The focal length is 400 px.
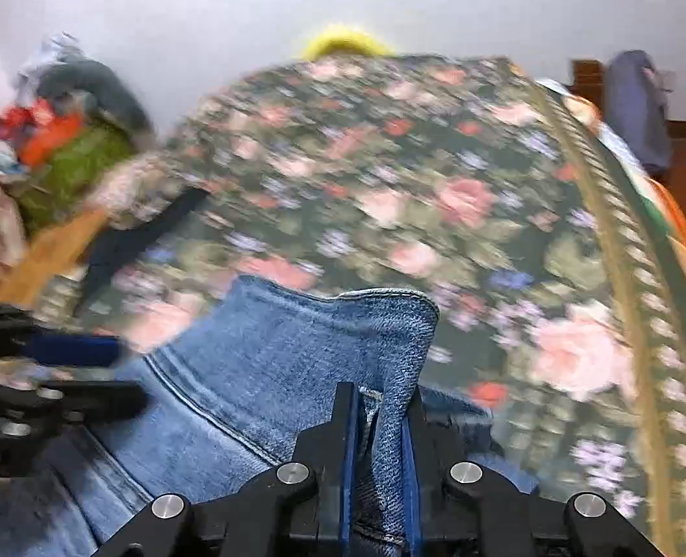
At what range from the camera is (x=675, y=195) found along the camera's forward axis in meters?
0.981

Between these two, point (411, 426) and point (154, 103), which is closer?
point (411, 426)

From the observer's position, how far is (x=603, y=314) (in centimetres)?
19.6

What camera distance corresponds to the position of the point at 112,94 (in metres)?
1.335

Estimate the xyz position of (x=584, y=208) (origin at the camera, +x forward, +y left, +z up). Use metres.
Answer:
(0.253, -0.175, 0.054)

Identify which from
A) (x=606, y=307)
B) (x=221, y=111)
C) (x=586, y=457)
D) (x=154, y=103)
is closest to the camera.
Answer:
(x=586, y=457)

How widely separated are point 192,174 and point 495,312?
542 mm

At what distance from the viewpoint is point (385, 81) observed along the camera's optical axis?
566 millimetres

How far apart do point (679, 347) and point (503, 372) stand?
0.111 metres

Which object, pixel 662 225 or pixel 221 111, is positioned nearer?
pixel 662 225

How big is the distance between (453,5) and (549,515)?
1.478 metres

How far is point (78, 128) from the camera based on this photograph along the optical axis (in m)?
1.291

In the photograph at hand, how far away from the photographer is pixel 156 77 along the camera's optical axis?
54.98 inches

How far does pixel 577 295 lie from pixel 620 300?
0.028 m

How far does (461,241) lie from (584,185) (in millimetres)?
113

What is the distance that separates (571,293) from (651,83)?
1.340m

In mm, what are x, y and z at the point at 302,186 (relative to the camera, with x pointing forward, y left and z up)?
(397, 41, 93)

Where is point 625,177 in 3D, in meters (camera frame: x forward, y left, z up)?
(0.286, -0.249, 0.095)

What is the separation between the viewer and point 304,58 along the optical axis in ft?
4.304

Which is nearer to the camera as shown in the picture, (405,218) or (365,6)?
(405,218)

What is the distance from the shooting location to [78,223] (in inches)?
30.96

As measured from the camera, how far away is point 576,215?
0.828 feet

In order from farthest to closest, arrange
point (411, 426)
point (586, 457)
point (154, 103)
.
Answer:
1. point (154, 103)
2. point (586, 457)
3. point (411, 426)
